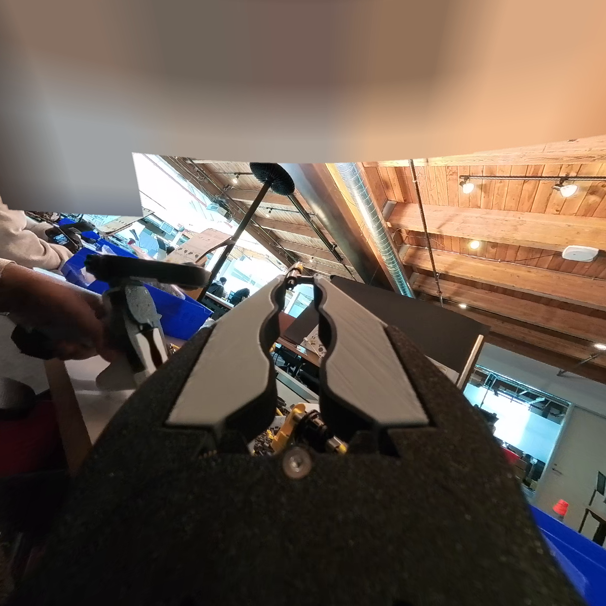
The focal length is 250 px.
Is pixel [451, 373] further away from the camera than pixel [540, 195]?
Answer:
nope
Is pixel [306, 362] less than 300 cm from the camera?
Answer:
yep
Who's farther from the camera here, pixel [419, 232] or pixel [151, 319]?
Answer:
pixel [419, 232]
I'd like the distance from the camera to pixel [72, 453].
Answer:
23 cm
